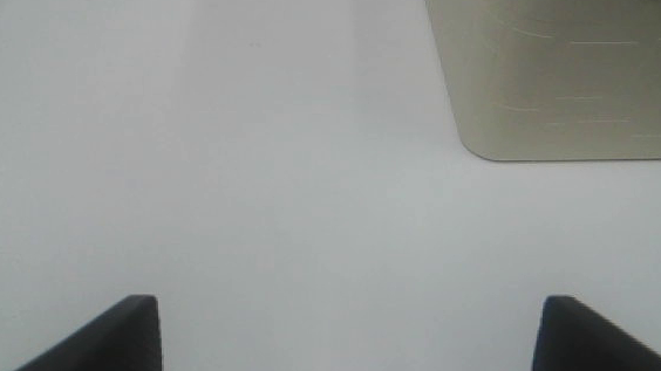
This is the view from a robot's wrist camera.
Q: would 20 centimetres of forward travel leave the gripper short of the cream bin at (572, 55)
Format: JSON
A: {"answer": true}
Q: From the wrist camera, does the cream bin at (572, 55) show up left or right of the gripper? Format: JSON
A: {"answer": "right"}
